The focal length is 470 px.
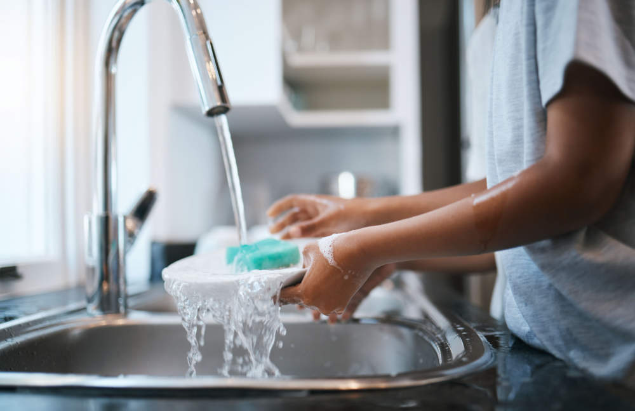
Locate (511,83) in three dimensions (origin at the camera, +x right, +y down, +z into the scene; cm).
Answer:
(18, -11, 44)

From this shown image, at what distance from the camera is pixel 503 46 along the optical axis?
467 millimetres

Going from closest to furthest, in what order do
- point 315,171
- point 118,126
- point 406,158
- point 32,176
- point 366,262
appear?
point 366,262 < point 32,176 < point 118,126 < point 406,158 < point 315,171

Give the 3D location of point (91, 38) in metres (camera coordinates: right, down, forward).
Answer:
(-0.55, -0.40, 1.14)

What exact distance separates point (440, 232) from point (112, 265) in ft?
1.58

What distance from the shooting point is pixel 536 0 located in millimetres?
372

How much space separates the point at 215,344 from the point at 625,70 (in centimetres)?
60

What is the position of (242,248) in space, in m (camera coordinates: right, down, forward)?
(-0.08, 0.05, 0.52)

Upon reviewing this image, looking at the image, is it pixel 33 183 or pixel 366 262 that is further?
pixel 33 183

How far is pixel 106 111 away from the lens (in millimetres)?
655

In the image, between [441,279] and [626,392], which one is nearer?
[626,392]

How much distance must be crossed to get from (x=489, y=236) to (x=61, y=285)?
95 centimetres

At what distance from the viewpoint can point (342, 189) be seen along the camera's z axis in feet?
5.98

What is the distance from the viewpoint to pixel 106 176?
651 millimetres

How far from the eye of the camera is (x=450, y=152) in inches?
72.2

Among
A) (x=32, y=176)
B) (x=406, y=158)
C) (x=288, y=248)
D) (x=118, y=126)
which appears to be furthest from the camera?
(x=406, y=158)

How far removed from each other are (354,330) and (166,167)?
0.81m

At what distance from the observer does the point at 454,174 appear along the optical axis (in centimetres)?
180

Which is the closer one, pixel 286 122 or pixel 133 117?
pixel 133 117

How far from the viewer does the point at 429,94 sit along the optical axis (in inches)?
73.2

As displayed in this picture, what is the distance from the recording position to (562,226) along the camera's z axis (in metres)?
0.36

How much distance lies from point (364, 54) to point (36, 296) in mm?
1250

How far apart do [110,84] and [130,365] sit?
1.29ft
